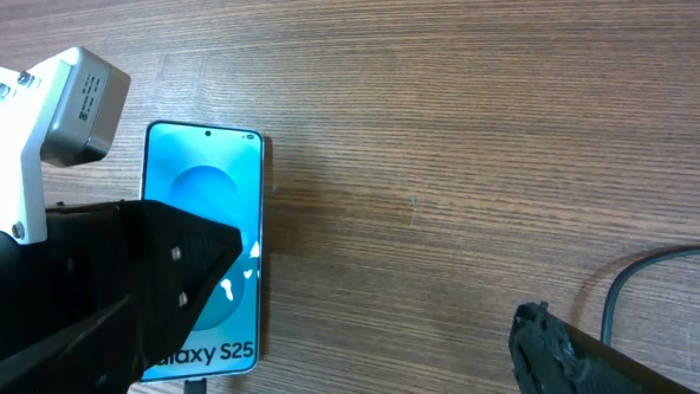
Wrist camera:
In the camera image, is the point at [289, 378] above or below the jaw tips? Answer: In the camera image, the point at [289, 378] is below the jaw tips.
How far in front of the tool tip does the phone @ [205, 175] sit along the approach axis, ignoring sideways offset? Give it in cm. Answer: Around 12.9cm forward.
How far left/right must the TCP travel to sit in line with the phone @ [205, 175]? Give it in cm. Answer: 7.1cm to the left, roughly.
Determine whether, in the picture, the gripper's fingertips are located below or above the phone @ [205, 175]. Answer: The gripper's fingertips appear below the phone @ [205, 175] in the picture.
